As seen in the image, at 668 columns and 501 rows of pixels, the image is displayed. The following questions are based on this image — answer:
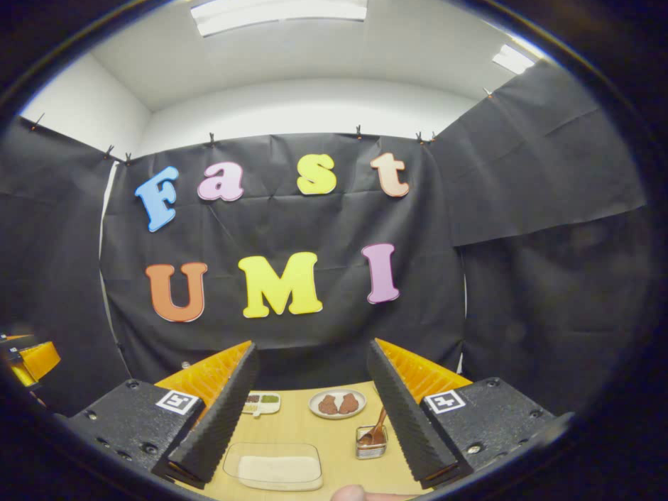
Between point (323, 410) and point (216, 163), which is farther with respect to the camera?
point (216, 163)

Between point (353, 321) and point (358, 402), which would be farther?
point (353, 321)

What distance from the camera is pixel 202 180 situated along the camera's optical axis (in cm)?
94.9

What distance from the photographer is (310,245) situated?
102.1 centimetres

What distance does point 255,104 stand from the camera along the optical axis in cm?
138.5

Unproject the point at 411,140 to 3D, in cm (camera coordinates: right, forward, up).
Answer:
(50.9, 123.8, 78.8)

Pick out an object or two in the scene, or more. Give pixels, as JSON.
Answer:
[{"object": "wire chopstick holder", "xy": [370, 442]}]

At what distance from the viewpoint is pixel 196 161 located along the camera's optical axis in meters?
0.96

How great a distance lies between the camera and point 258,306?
3.012 feet

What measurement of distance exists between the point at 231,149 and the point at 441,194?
3.839 ft

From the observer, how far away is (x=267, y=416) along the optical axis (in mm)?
556

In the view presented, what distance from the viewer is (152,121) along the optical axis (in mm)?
1198

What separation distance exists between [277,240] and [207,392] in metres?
0.95

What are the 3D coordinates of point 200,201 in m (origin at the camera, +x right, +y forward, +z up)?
(-0.625, 0.930, 0.272)

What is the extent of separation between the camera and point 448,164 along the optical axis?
1.09m

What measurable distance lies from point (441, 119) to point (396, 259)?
1629 millimetres

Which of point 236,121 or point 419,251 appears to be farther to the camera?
point 236,121

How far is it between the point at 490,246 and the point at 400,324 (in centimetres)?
59.6
